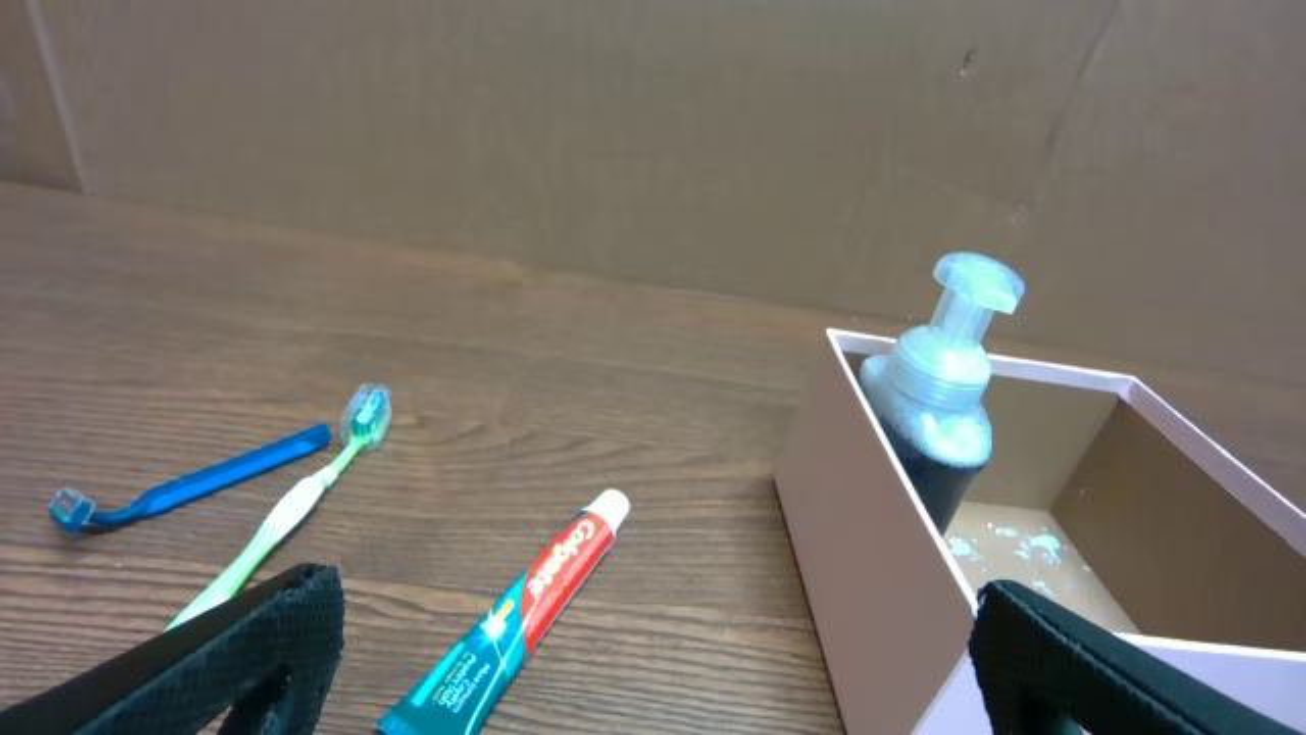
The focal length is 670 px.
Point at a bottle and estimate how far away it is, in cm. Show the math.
Location: (923, 384)
Edge pixels: (859, 373), (979, 397)
Size in the image = sqrt((979 - 859)^2 + (397 - 373)^2) = 122 px
Actual size ≈ 5.1 cm
Distance from the camera = focal length * actual size / size in the image = 670 * 5.1 / 122 = 28.0 cm
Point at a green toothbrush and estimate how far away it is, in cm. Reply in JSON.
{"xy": [364, 425], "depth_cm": 34.7}
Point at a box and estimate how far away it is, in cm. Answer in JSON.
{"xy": [1117, 513], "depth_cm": 35.9}
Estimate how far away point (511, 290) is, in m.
0.549
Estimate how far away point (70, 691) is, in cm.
5.9
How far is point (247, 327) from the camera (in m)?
0.435
